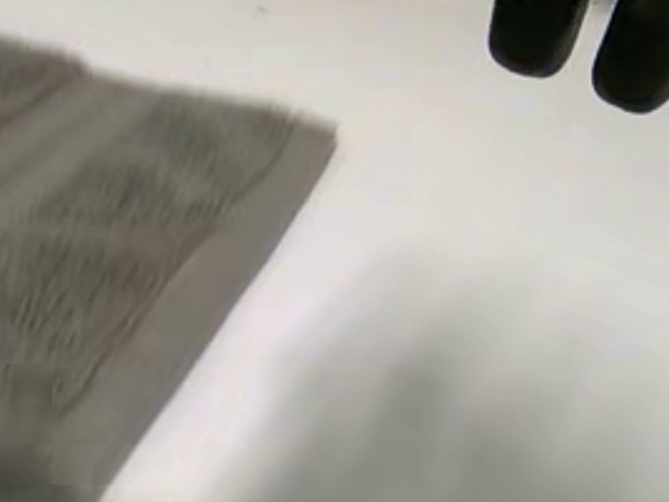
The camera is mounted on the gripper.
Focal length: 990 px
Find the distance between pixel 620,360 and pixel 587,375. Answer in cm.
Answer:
I'd say 1.5 cm.
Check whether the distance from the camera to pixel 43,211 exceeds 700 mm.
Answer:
no
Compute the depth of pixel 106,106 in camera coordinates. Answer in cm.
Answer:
Roughly 36.5 cm.
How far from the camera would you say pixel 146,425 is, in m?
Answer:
Around 0.222 m.
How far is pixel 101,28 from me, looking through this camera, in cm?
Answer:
The depth is 44.5 cm.
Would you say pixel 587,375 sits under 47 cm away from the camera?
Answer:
yes
